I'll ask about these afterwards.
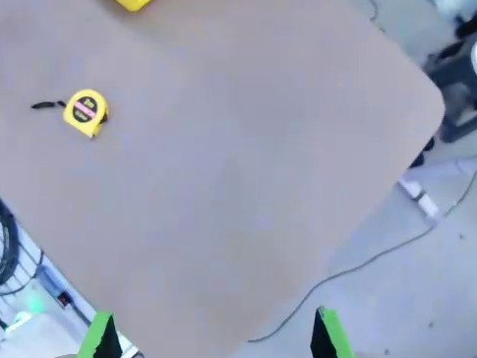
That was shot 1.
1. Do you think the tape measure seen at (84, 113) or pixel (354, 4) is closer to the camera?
tape measure seen at (84, 113)
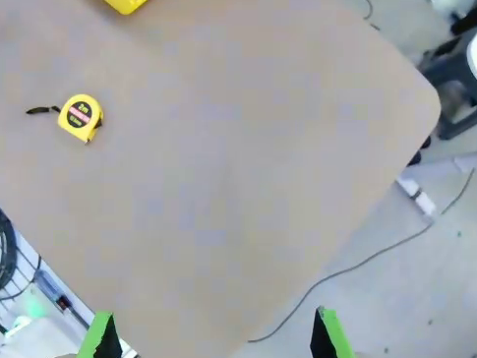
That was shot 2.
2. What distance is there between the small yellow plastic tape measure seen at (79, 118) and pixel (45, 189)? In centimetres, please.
11.5
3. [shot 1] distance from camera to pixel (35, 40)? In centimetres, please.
49.1
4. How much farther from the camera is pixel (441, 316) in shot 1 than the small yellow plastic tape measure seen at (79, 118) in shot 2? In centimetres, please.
92.0
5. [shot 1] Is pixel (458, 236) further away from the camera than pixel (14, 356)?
Yes.
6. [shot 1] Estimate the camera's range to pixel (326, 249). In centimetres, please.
47.0
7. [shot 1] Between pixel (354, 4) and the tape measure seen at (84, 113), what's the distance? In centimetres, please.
145.9
